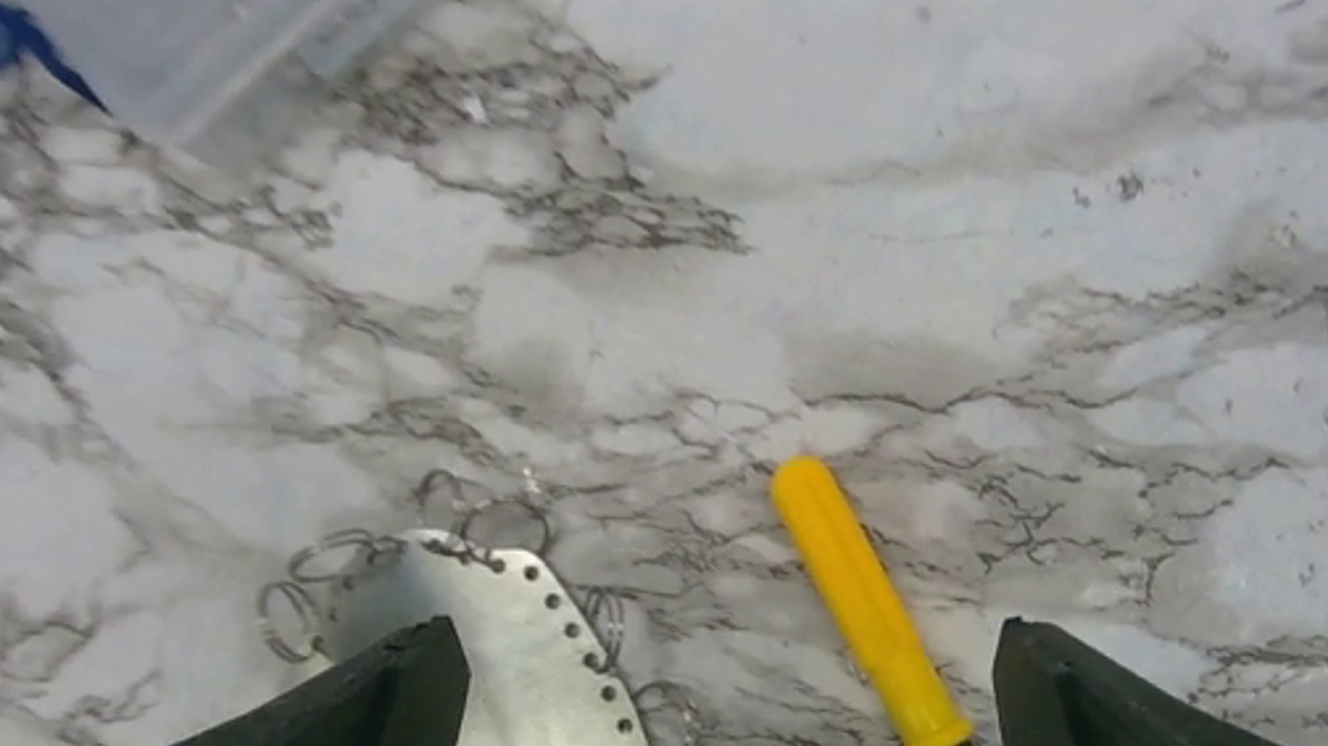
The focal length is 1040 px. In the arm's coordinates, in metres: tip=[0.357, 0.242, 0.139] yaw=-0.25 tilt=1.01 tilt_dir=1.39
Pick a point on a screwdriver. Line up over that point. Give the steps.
Screwdriver: pixel (841, 560)
Spot straight below the gripper: (799, 654)
Offset right in the picture ≈ 0.012 m
Offset up in the picture ≈ 0.024 m
Picture right, in the arm's axes = (cos(yaw), sin(yaw)) = (cos(-0.25), sin(-0.25)) = (0.969, -0.247)
Picture up, in the arm's axes = (-sin(yaw), cos(yaw)) = (0.247, 0.969)
Move = offset right · picture right + offset up · picture up = 0.012 · (0.969, -0.247) + 0.024 · (0.247, 0.969) = (0.018, 0.020) m
New position = tip + move = (0.357, 0.242) + (0.018, 0.020) = (0.375, 0.262) m
Distance to move = √(0.018² + 0.020²) = 0.027 m
Already lined up (within 0.02 m)? 0.027 ≥ 0.02, so no
